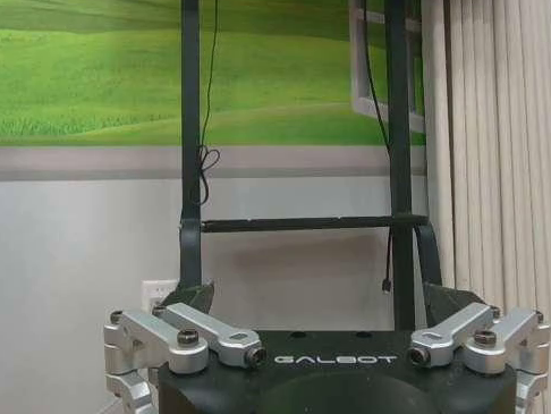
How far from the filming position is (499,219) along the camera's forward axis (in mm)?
1108

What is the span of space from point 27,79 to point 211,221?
2.047 feet

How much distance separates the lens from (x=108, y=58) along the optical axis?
1122 millimetres

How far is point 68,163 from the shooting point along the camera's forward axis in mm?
1112

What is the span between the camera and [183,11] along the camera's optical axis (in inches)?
39.72

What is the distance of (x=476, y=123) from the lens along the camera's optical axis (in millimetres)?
1102

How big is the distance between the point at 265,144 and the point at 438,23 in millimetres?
549

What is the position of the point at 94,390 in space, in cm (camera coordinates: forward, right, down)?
(112.1, -44.3, 45.1)

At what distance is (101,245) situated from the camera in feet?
3.68

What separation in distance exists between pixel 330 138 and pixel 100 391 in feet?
2.81

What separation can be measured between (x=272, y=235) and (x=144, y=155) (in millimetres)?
385

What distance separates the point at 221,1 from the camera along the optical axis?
115.3 centimetres

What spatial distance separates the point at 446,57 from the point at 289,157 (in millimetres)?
486

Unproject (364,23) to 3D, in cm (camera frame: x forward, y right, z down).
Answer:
(120.3, 24.7, -51.3)

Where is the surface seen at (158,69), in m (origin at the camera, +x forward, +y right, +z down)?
(1.136, -0.301, -0.353)

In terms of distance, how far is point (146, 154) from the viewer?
1.14m

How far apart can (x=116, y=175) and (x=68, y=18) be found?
1.342ft

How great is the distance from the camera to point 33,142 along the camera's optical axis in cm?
110.2
